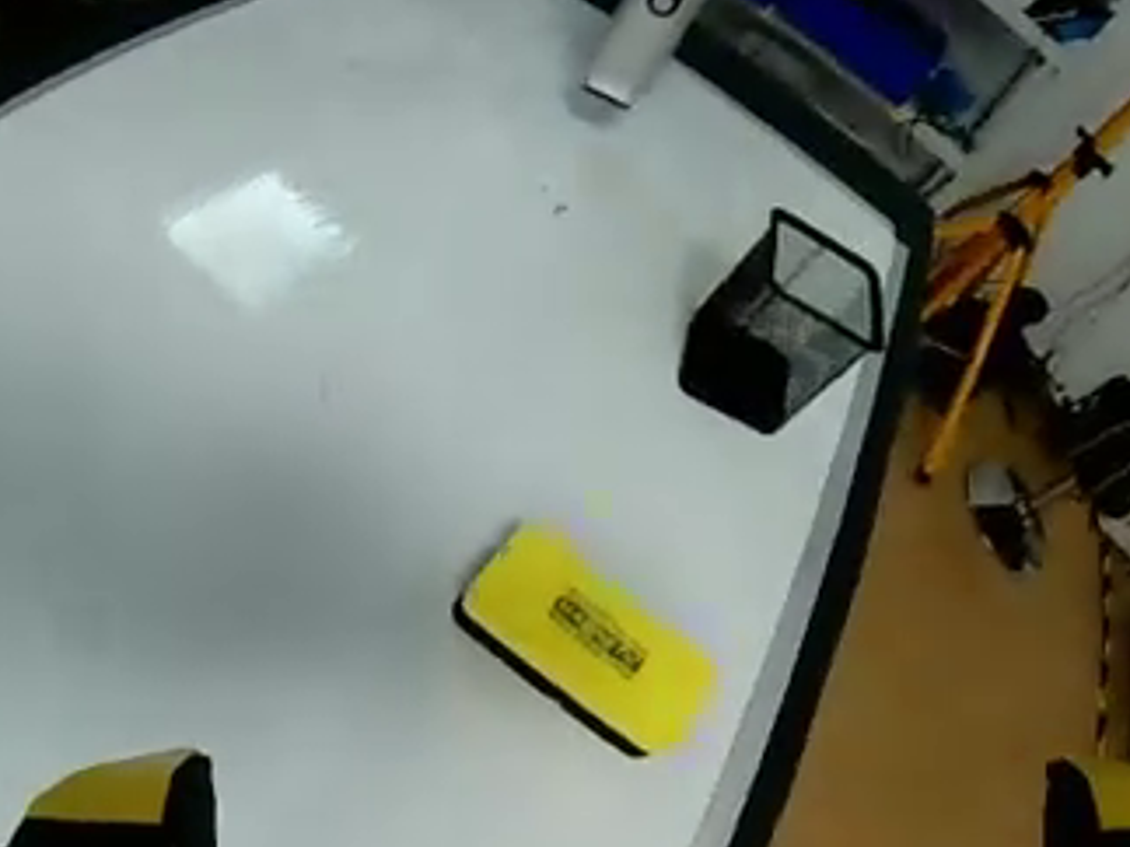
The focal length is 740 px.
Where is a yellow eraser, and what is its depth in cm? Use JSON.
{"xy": [537, 607], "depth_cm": 30.3}
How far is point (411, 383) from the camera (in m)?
0.352
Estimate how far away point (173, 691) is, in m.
0.232
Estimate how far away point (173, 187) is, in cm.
33.8
